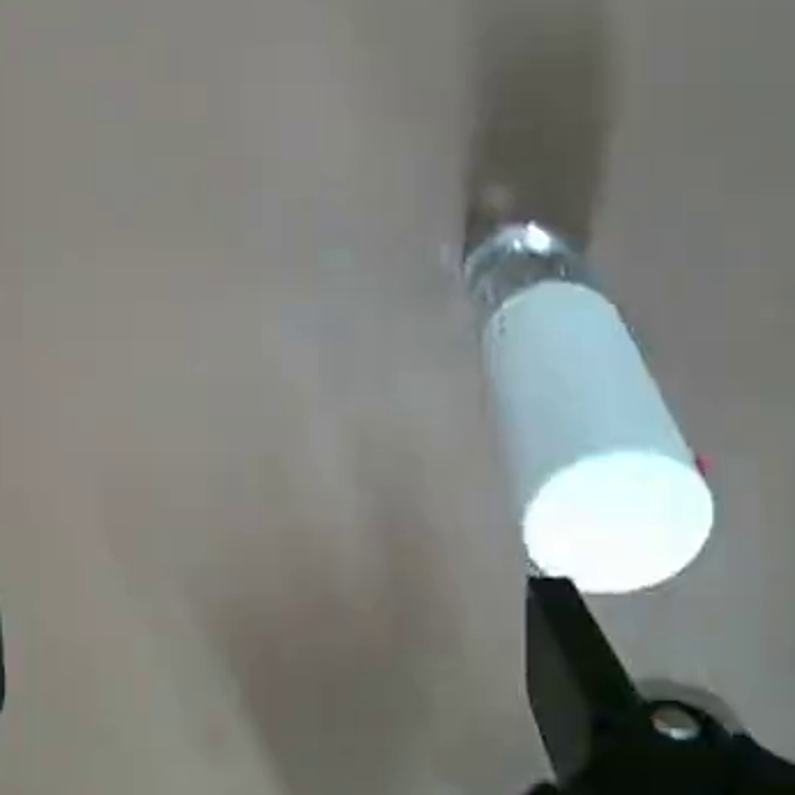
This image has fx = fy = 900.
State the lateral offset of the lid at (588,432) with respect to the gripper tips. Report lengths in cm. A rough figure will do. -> right 9 cm
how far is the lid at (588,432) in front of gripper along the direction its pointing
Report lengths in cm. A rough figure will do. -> about 12 cm
